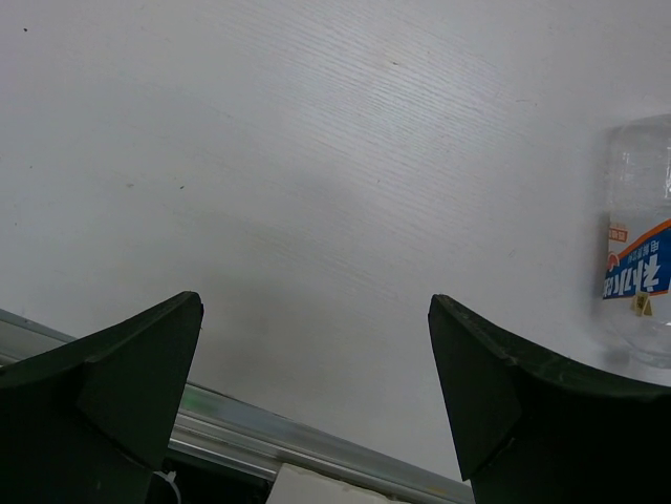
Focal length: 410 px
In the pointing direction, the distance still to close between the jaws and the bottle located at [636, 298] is 7.8 centimeters.
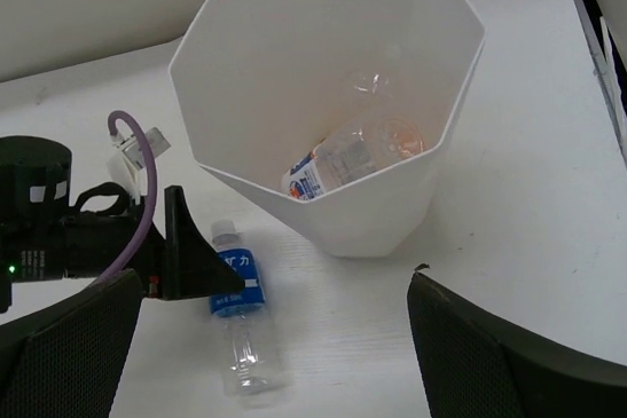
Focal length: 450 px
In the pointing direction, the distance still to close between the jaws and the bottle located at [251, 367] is 13.5 centimeters.
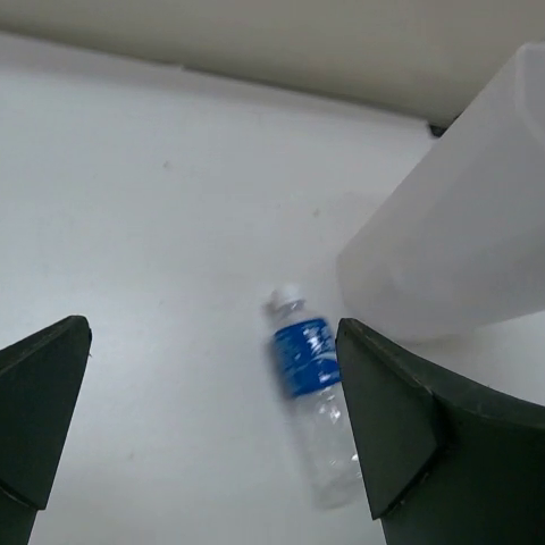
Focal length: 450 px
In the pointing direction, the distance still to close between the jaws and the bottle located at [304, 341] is 14.8 centimeters.
